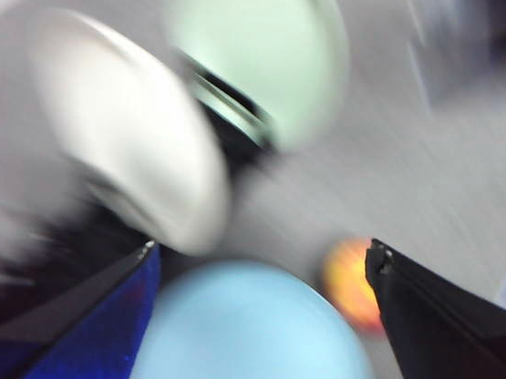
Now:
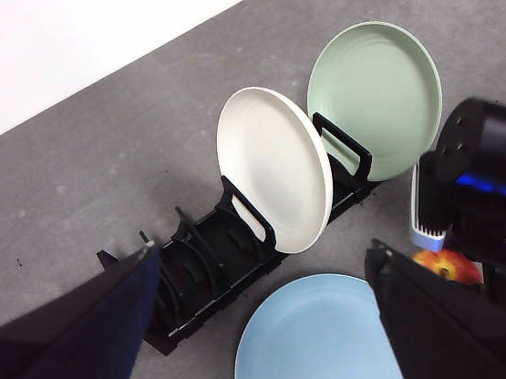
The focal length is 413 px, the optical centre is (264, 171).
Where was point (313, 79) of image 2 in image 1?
[185, 18]
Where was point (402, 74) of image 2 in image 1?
[289, 1]
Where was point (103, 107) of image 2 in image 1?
out of view
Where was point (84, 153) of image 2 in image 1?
out of view
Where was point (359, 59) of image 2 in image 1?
out of view
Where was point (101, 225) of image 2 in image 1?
out of view
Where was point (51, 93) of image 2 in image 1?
out of view
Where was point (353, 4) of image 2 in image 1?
out of view
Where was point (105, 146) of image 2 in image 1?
out of view
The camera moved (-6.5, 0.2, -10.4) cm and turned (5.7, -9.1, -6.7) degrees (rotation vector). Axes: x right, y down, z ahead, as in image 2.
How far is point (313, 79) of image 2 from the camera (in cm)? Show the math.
Same point in image 1: (185, 18)
Lens distortion: small
Without the rotation = (185, 18) rotated by (-5.7, 9.1, 6.7) degrees = (268, 61)
Shift in x = 268 - 313 = -45 px
Pixels from centre = 268 - 264 = 4 px
Depth = (focal length * move right - pixels from centre * move ahead) / shift = (413 * (-6.5) - 4 * (-10.4)) / (-45) = (-2684.5 - (-41.6)) / (-45) = -2642.9 / (-45) = 58.7 cm
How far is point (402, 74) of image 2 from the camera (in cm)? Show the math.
Same point in image 1: (289, 1)
Lens distortion: small
Without the rotation = (289, 1) rotated by (-5.7, 9.1, 6.7) degrees = (371, 51)
Shift in x = 371 - 402 = -31 px
Pixels from centre = 371 - 264 = 107 px
Depth = (focal length * move right - pixels from centre * move ahead) / shift = (413 * (-6.5) - 107 * (-10.4)) / (-31) = (-2684.5 - (-1112.8)) / (-31) = -1571.7 / (-31) = 50.7 cm
